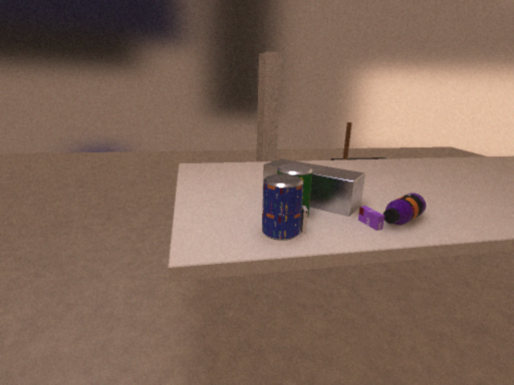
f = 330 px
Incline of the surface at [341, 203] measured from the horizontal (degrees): 90 deg
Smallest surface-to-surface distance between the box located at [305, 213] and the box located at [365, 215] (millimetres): 135mm
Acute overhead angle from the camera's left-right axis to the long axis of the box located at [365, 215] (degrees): 67 deg
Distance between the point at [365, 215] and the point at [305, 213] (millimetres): 148mm
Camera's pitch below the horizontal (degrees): 19 deg
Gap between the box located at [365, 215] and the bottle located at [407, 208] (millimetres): 10mm
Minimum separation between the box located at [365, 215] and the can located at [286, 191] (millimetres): 149mm
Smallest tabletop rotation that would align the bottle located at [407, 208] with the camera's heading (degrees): 48 deg
